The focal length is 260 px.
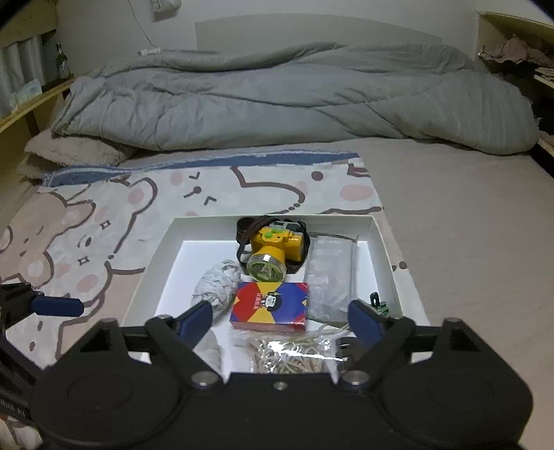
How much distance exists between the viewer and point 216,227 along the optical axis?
399 mm

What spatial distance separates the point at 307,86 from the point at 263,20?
0.560 meters

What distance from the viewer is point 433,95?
0.629m

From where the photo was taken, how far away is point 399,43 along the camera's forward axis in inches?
28.91

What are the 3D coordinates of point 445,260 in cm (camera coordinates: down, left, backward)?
(3.4, -27.6, -37.4)

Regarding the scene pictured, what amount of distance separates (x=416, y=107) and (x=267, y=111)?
445 millimetres

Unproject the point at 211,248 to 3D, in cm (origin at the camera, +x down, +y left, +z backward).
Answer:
(1.4, 11.5, -40.4)

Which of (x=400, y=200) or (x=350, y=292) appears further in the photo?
(x=400, y=200)

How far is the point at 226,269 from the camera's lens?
0.327 m

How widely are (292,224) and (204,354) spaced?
0.676ft

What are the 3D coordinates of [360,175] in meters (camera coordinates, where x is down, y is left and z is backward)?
(-0.131, -0.160, -0.499)

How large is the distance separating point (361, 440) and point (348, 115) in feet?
2.439

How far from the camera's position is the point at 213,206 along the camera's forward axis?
48.0 cm

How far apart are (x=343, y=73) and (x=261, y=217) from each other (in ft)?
2.027

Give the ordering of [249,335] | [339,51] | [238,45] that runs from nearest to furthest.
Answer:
[249,335]
[339,51]
[238,45]

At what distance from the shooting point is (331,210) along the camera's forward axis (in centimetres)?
45.7

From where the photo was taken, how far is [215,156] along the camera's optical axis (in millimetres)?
634

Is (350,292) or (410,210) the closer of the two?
(350,292)

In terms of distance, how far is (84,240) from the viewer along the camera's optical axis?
1.423ft

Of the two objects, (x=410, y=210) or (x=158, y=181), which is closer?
(x=410, y=210)

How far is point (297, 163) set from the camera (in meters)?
0.550

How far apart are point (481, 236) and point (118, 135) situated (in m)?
0.964

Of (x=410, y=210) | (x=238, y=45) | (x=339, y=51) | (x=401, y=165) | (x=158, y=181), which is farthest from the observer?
(x=238, y=45)
